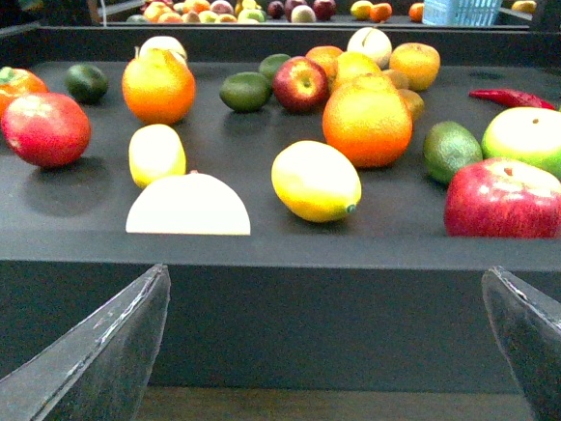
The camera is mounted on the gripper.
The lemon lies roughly 211 millimetres from the fingertips.
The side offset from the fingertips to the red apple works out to 133 millimetres right.
